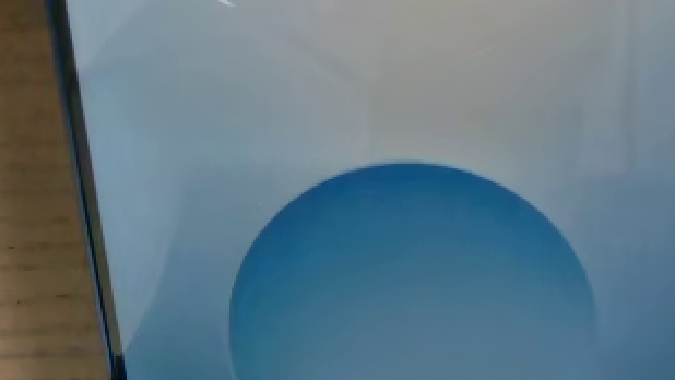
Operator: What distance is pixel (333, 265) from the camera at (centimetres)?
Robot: 8 cm
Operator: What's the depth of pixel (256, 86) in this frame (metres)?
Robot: 0.08 m
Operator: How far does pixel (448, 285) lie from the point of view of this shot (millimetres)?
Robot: 79 mm
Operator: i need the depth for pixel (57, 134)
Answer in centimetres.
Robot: 9 cm
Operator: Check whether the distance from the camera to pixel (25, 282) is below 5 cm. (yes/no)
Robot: no
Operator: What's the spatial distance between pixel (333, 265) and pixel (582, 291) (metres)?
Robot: 0.03 m
